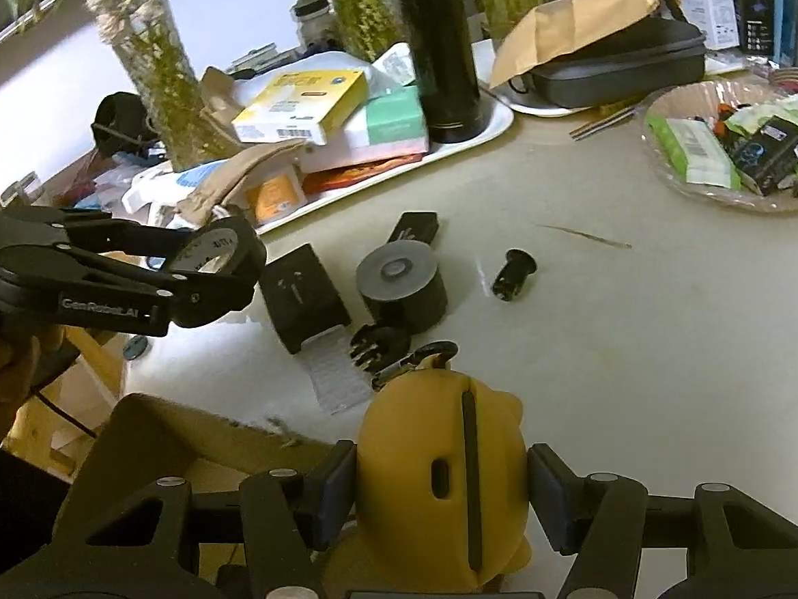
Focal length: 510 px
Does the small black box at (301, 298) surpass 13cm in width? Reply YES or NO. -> NO
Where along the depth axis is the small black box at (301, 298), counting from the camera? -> 36cm
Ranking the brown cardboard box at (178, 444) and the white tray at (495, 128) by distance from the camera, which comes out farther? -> the white tray
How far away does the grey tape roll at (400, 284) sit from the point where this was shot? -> 34cm
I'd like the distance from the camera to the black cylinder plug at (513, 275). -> 35cm
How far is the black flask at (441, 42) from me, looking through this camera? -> 44cm
